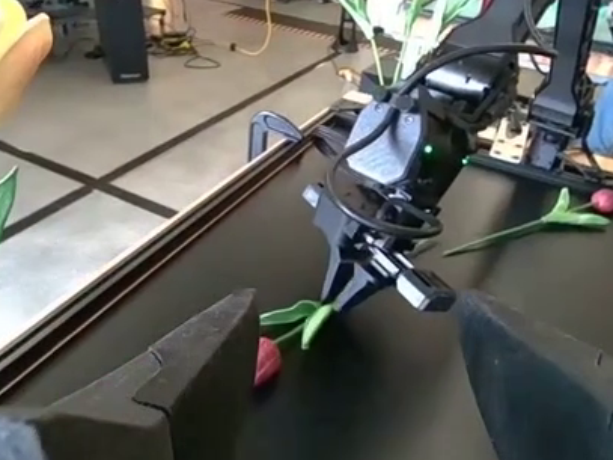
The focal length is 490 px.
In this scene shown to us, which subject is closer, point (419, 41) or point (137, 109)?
point (419, 41)

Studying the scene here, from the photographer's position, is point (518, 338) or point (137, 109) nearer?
point (518, 338)

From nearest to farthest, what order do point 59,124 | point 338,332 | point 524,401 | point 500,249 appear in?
point 524,401, point 338,332, point 500,249, point 59,124

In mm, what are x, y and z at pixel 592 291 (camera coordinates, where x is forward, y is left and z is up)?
(556, -334, -72)

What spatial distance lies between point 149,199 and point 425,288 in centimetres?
193.4

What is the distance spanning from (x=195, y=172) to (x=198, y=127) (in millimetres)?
518

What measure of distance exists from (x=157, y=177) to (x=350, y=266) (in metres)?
2.015

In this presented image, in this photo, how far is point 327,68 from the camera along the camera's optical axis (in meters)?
3.883

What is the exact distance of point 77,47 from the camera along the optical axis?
146.32 inches

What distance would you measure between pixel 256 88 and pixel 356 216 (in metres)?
3.149

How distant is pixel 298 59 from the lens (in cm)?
399.0

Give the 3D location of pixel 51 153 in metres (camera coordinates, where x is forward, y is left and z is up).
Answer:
(2.432, 1.255, 0.379)

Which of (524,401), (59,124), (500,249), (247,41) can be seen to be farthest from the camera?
(247,41)

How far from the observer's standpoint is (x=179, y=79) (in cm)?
340.1

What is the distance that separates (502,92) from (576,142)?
1.402 feet

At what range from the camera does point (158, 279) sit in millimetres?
518

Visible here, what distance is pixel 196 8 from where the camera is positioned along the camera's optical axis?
496.8 centimetres

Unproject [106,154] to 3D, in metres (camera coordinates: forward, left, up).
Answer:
(2.464, 1.001, 0.377)

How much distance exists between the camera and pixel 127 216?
2043 mm

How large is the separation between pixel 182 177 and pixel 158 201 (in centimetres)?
23.4

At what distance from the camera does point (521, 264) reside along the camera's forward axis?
0.588 m

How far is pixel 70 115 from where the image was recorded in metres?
2.782

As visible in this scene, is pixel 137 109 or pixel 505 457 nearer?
pixel 505 457
